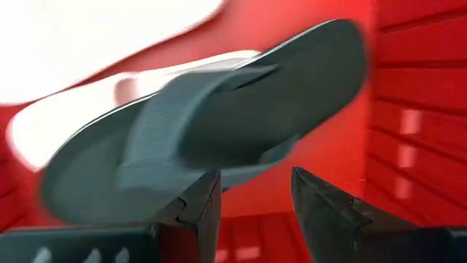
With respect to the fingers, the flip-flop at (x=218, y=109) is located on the left.
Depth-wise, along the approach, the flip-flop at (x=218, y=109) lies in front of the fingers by 10 centimetres.
